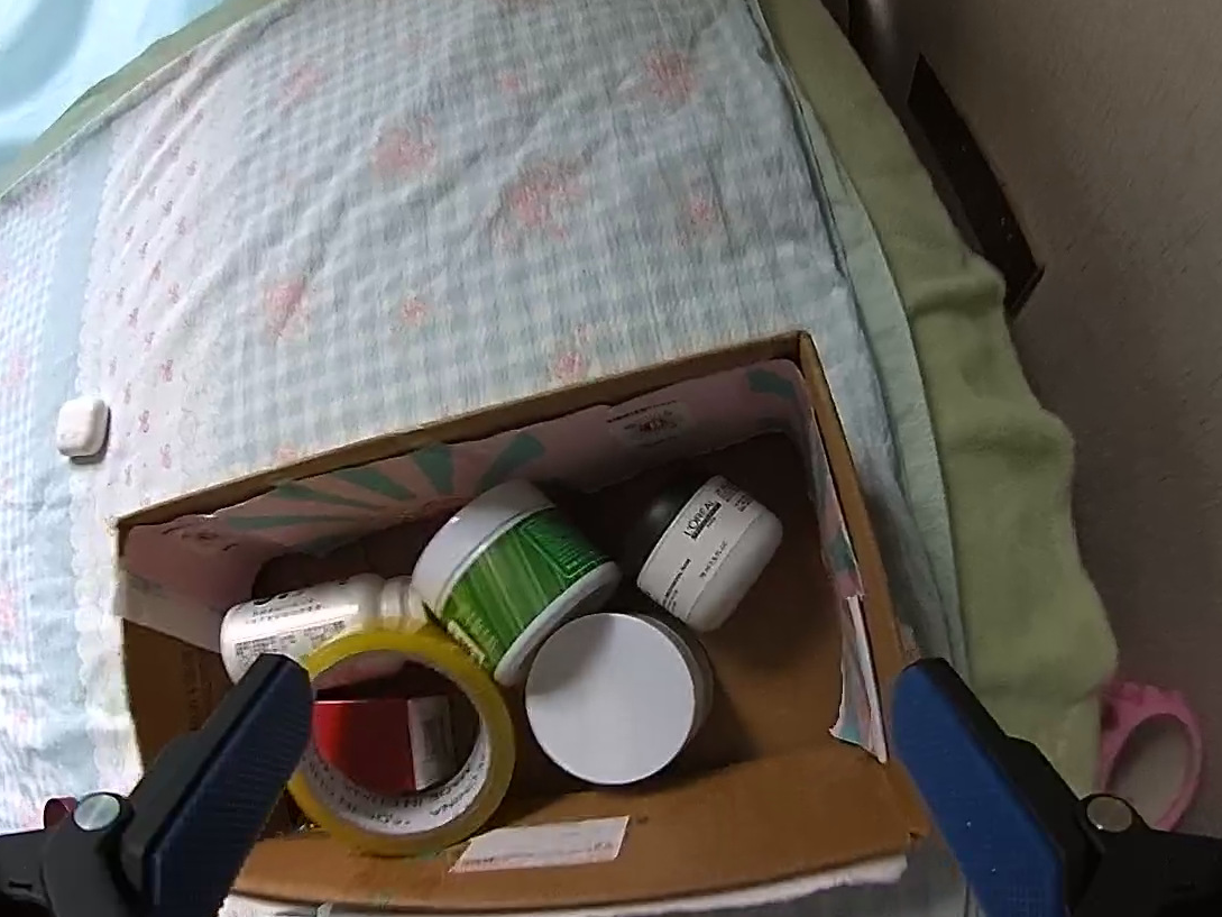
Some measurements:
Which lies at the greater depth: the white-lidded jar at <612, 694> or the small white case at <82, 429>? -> the small white case
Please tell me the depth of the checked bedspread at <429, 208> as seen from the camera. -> 36.7 centimeters
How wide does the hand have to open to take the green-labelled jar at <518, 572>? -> 6.3 centimeters
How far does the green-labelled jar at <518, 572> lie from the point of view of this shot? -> 25.1 centimeters
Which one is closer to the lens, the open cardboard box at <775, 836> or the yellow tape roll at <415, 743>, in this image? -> the open cardboard box
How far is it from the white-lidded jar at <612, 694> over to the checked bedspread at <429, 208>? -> 28.1 centimeters
